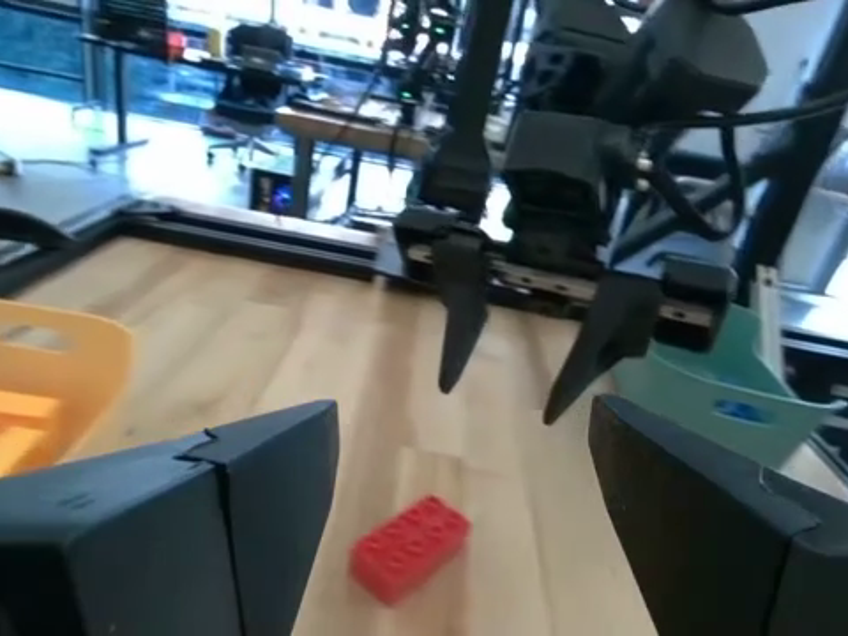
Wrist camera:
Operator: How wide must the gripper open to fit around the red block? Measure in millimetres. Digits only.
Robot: 36
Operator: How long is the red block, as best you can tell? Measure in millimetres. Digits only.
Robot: 67
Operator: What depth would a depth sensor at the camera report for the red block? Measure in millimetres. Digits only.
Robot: 305
